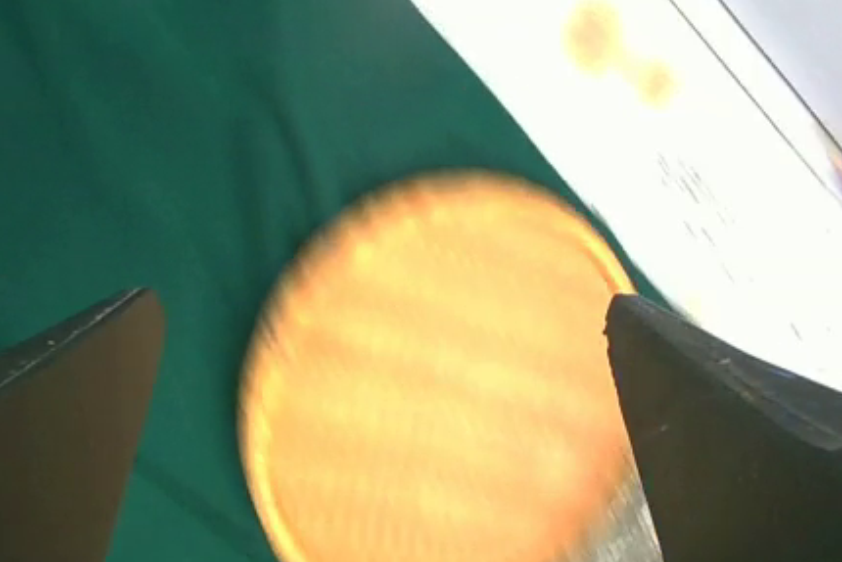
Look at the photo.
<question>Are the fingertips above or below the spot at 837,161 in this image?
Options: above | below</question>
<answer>below</answer>
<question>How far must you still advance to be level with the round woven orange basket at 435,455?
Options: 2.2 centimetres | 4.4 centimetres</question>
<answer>4.4 centimetres</answer>
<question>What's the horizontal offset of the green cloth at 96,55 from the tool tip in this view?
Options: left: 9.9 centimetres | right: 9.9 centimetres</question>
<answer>left: 9.9 centimetres</answer>
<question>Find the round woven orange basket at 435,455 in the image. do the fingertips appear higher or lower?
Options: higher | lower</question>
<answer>higher</answer>
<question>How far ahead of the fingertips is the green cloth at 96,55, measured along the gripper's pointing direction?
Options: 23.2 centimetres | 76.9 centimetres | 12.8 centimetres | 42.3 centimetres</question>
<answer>12.8 centimetres</answer>
